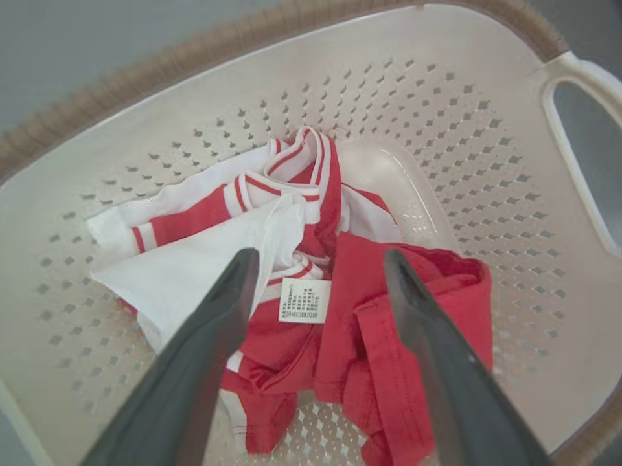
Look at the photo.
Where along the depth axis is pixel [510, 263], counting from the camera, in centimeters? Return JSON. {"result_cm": 20.8}
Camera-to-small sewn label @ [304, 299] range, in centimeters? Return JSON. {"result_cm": 19.8}
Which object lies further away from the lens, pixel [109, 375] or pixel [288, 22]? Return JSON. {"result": "pixel [109, 375]"}
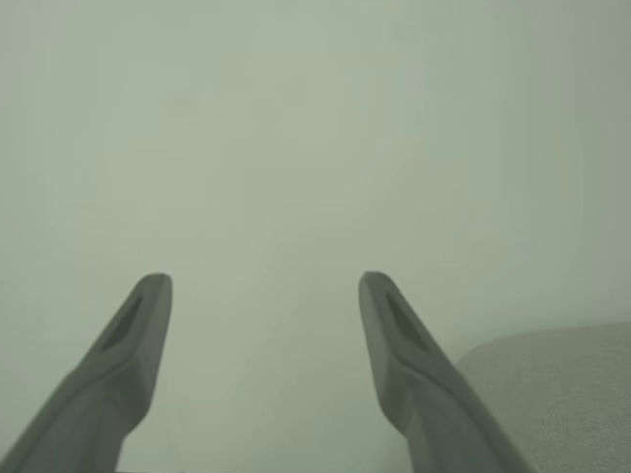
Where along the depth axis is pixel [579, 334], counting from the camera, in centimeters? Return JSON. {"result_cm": 48.4}
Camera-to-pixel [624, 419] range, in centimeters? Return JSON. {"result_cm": 33.9}
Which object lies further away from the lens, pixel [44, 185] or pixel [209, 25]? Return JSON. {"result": "pixel [44, 185]"}
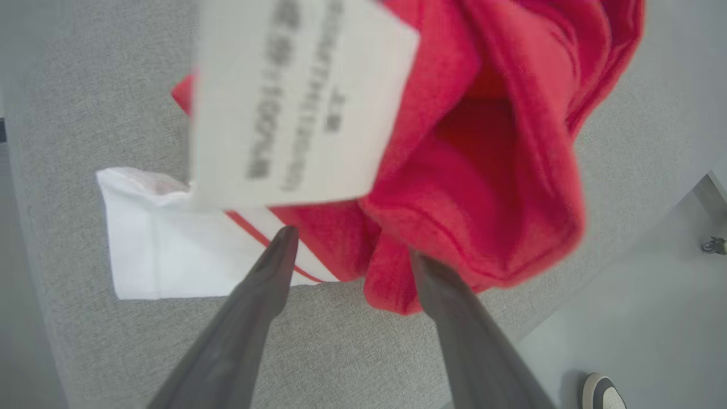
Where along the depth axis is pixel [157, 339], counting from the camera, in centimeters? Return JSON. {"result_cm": 13.0}
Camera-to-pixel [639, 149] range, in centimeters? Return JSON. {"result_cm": 21.5}
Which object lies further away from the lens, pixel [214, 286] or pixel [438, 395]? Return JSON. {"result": "pixel [438, 395]"}
